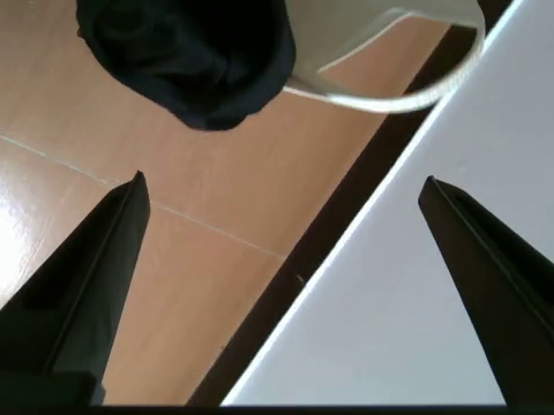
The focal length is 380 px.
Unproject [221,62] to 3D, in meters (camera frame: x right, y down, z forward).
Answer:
(-0.041, -0.105, 0.268)

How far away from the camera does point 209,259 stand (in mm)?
727

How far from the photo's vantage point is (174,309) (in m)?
0.737

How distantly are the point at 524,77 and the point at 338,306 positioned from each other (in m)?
0.493

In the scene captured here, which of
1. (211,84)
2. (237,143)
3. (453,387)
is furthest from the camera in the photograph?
(237,143)

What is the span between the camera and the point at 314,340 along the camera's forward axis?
715mm

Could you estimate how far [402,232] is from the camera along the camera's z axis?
0.669m

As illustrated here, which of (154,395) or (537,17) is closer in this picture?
(537,17)

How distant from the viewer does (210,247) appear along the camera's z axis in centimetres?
71.6

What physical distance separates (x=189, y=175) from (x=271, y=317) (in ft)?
1.174

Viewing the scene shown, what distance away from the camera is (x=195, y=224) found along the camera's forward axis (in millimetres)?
678

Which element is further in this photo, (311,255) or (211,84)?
(311,255)

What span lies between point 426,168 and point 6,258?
28.03 inches

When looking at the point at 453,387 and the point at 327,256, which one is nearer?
the point at 453,387

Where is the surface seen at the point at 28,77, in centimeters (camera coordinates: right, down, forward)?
(-32.5, -17.0, 46.4)

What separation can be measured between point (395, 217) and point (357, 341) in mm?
232

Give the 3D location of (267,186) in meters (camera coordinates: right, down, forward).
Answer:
(-0.020, -0.041, 0.718)

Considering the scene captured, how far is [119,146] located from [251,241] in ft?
1.046

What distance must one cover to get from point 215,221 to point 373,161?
1.117ft

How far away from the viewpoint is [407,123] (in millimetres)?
744

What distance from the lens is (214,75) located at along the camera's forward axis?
27.6cm

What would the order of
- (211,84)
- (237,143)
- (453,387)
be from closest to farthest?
(211,84)
(453,387)
(237,143)

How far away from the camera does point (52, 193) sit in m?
0.538
